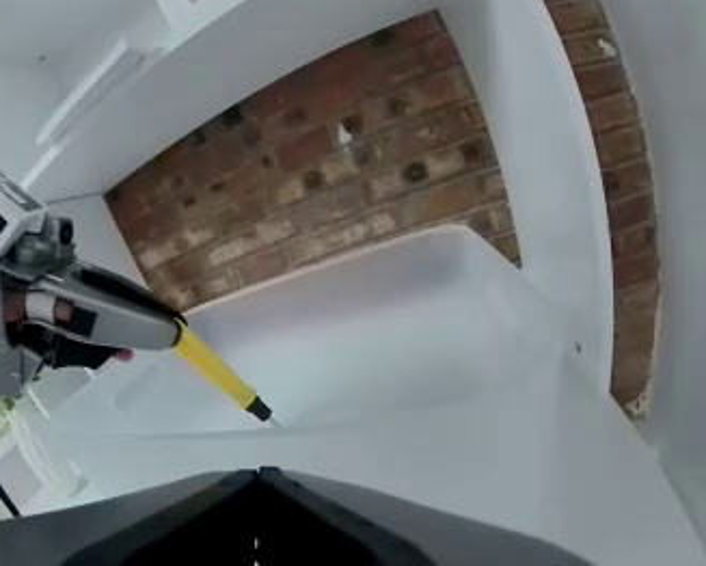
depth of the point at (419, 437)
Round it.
Approximately 13 cm.
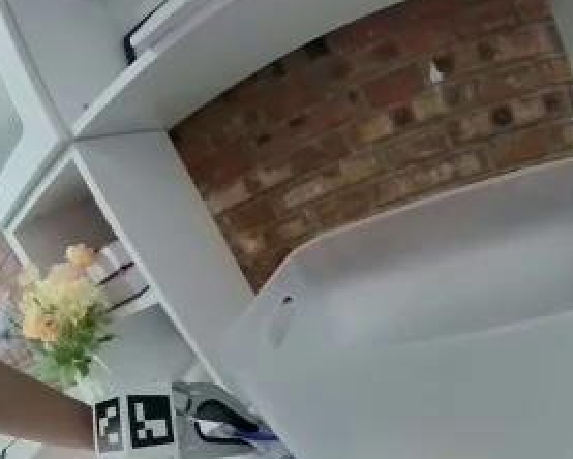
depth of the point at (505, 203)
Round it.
Approximately 32 cm.
